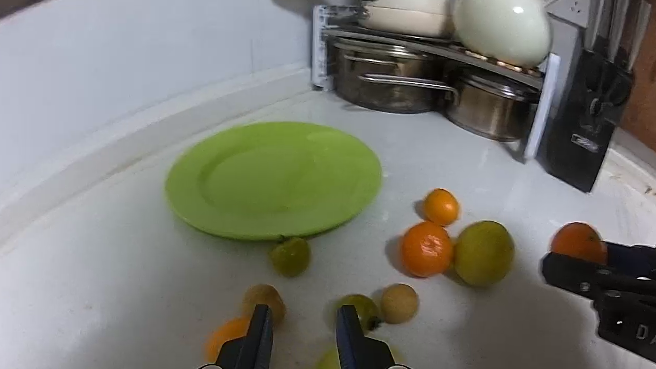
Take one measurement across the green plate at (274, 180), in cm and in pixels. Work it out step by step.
Physical size: about 22.0 cm
Opposite edges: (163, 185), (384, 177)
Size in the image = sqrt((384 - 163)^2 + (185 - 177)^2) = 221 px
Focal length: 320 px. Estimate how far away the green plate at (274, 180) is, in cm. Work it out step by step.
Depth = focal length * physical size / size in the image = 320 * 22.0 / 221 = 31.9 cm
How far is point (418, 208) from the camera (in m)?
0.298
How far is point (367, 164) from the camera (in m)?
0.325
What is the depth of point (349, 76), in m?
0.484
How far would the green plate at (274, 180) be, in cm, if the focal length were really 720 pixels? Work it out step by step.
Depth = focal length * physical size / size in the image = 720 * 22.0 / 221 = 71.7 cm
